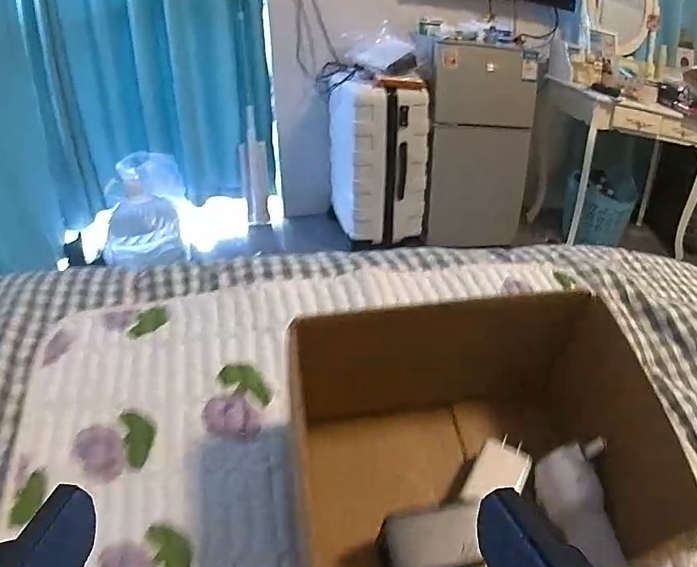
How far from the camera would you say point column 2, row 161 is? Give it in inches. 53.0in
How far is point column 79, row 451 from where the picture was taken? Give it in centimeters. 30.5cm
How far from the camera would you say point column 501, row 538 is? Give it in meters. 0.094m
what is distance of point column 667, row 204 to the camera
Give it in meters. 2.091m
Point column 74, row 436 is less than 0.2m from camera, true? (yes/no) no
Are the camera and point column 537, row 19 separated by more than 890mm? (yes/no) yes
